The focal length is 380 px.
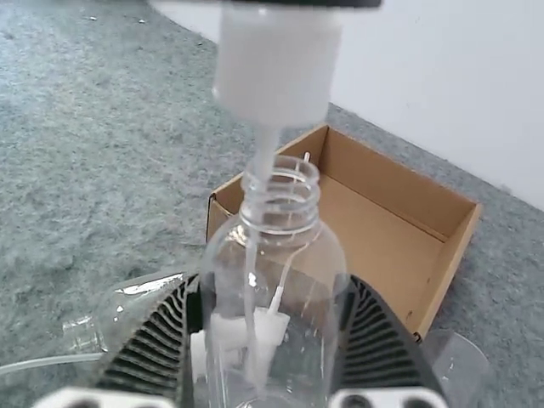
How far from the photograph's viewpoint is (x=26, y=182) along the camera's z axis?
0.298 m

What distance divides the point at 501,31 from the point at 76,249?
419mm

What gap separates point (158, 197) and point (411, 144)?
0.311 m

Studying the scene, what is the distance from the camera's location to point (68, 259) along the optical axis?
0.835 ft

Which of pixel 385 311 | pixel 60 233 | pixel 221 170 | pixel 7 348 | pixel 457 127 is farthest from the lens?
pixel 457 127

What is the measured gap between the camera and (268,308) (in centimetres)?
11.7

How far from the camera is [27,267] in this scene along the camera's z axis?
24.4 cm

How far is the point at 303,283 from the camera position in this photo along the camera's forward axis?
4.53 inches

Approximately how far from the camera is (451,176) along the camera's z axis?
433mm

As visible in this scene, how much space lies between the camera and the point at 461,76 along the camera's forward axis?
410 millimetres

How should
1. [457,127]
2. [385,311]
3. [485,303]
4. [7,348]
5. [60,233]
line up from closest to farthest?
[385,311] → [7,348] → [60,233] → [485,303] → [457,127]

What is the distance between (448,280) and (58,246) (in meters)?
0.255

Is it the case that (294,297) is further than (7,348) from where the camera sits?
No

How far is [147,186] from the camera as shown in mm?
321

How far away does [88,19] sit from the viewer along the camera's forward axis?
55.0cm

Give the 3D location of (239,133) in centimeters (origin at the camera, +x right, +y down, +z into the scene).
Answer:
(-4.4, -7.7, 40.9)

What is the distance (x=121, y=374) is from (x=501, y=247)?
36.3cm

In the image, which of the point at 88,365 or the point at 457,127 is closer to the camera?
the point at 88,365

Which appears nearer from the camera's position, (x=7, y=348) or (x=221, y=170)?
(x=7, y=348)

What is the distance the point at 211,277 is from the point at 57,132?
0.308 m

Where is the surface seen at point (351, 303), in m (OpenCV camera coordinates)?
(0.021, 0.029, 0.114)

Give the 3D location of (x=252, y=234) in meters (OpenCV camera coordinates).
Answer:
(-0.008, 0.009, 0.113)

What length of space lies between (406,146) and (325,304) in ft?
1.262
